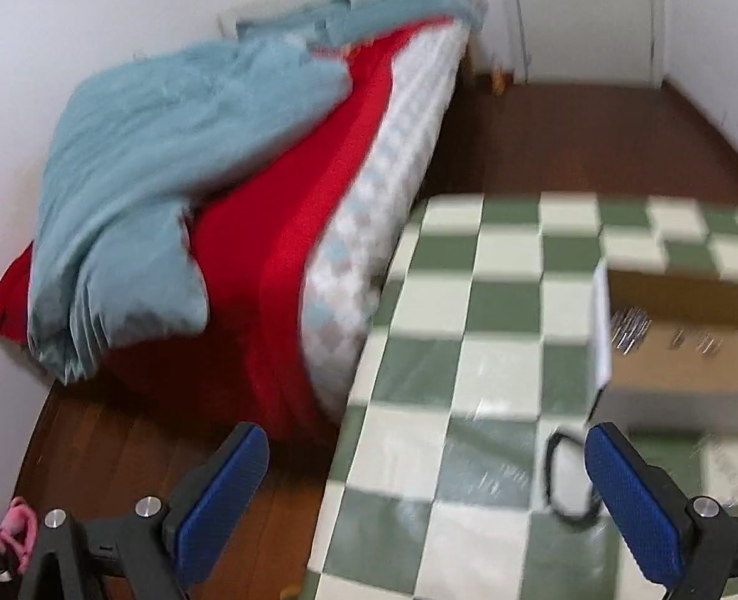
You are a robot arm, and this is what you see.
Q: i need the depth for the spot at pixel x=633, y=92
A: 154.6 cm
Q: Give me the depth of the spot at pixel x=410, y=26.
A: 138.5 cm
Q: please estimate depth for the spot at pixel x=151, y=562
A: 5.1 cm
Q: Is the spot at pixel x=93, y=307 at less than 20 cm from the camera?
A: no
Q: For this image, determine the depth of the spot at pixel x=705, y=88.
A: 106.7 cm
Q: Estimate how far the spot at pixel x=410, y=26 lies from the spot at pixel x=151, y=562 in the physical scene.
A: 184.2 cm
